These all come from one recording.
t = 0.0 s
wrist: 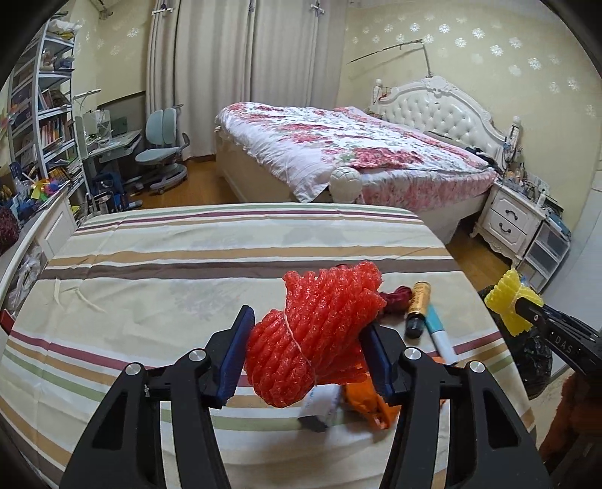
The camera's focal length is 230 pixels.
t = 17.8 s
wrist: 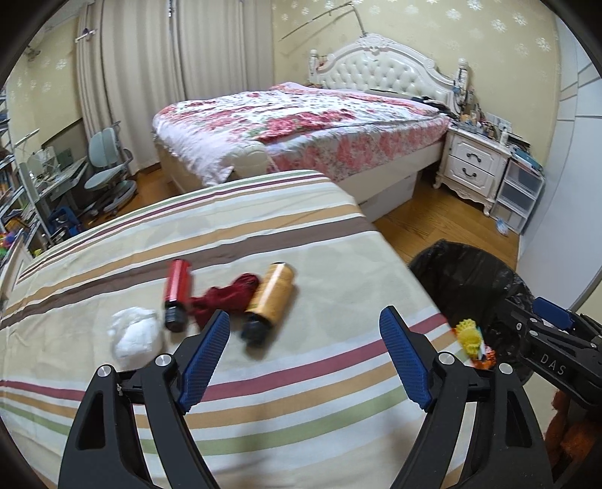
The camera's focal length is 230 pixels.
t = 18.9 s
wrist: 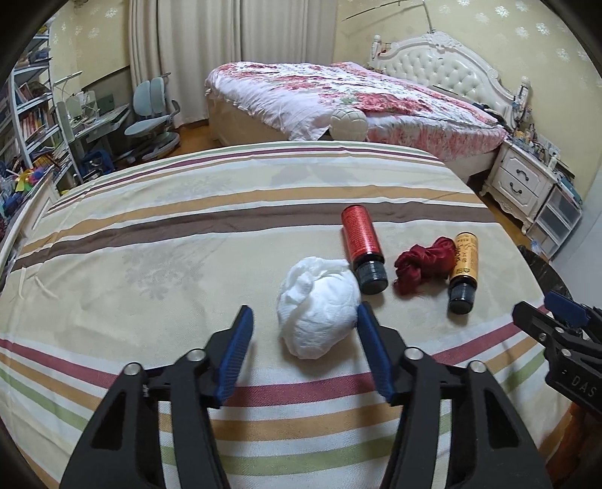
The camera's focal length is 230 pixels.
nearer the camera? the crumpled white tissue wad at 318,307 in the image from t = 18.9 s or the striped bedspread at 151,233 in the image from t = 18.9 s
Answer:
The crumpled white tissue wad is nearer the lens.
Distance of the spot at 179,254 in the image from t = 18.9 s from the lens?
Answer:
6.6 inches.
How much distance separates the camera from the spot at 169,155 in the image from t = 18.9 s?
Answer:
I'd estimate 66.3 inches.
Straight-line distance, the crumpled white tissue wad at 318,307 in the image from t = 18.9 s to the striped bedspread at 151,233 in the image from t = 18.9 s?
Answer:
6.9 inches or so.
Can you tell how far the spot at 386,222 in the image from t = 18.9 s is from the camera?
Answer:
Roughly 7.9 inches.
